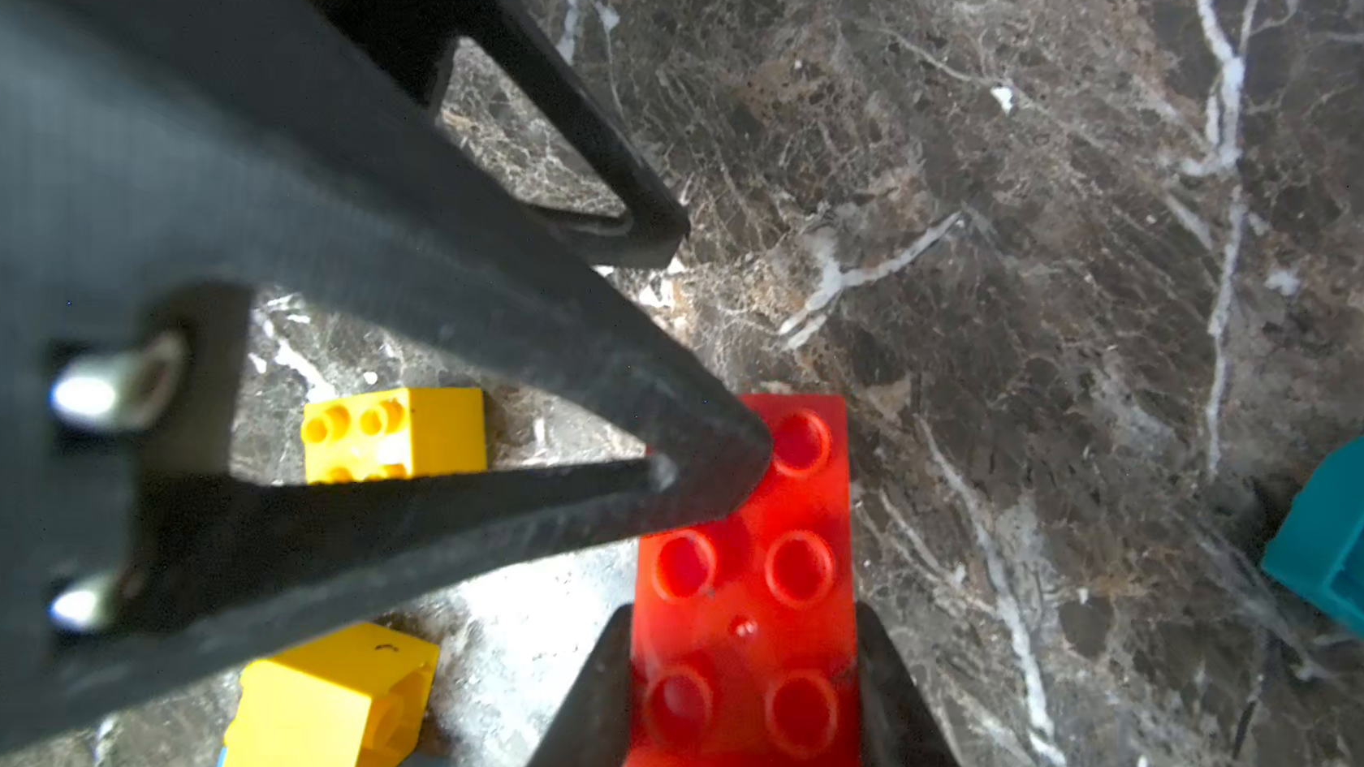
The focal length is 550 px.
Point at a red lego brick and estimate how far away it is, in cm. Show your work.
Position in the image: (744, 599)
Opposite edges: (636, 594), (853, 594)
Size in pixels = 853 - 636 = 217 px
Actual size ≈ 3.0 cm
Distance from the camera = focal length · actual size / size in pixels = 550 · 3.0 / 217 = 7.6 cm
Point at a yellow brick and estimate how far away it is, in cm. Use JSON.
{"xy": [403, 433], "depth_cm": 15.2}
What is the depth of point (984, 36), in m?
0.187
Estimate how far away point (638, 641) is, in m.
0.077
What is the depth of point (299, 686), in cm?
15.4
